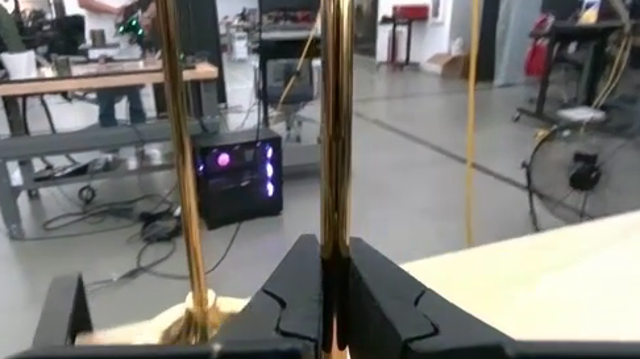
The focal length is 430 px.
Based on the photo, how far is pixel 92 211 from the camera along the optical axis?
2.634m

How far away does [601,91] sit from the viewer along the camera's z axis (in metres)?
4.260

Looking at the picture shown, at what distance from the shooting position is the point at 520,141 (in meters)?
3.959

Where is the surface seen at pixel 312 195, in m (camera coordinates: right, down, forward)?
(-0.056, 0.107, 2.905)

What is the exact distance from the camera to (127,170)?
8.477 feet

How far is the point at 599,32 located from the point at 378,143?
7.330 feet

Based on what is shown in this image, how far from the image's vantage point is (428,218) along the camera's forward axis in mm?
2594

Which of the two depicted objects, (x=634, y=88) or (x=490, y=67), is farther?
(x=490, y=67)

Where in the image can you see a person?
(112,13)

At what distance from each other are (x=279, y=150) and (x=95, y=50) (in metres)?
1.313

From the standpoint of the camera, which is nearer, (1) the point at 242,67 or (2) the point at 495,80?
(1) the point at 242,67

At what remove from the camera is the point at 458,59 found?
6673 mm

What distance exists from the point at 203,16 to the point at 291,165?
1362mm

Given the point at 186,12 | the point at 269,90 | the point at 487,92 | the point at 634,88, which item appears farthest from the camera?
the point at 487,92

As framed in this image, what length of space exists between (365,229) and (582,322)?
7.478 ft

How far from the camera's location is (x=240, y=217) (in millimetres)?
2525

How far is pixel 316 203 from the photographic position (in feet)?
9.166

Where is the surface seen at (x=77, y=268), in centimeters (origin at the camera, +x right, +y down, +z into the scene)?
(-122.5, 45.2, 205.0)
